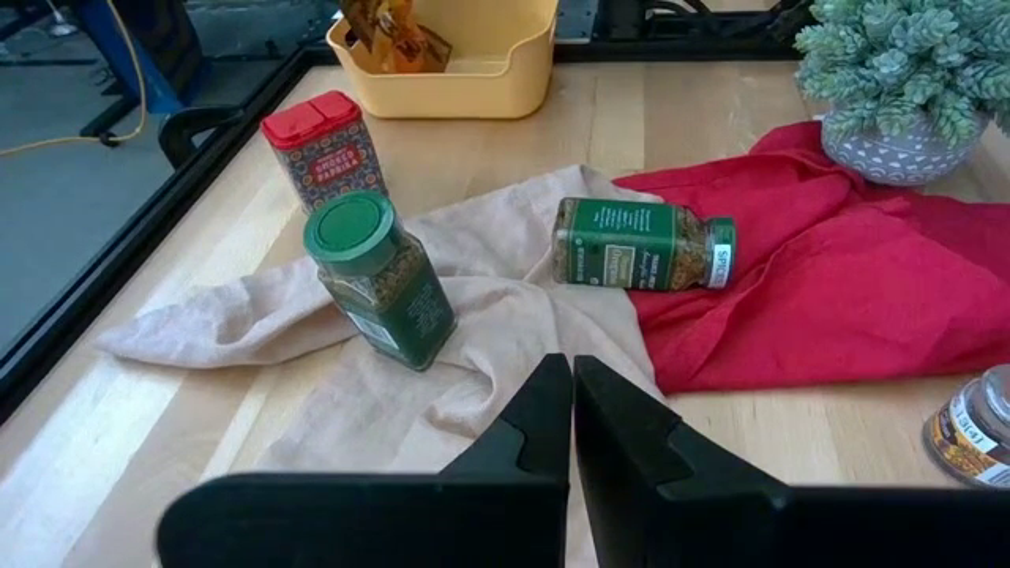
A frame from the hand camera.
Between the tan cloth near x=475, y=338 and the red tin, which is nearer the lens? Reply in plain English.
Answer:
The tan cloth is nearer.
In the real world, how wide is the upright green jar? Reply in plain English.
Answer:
About 0.054 m across.
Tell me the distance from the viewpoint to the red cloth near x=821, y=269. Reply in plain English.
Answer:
That's 0.293 m.
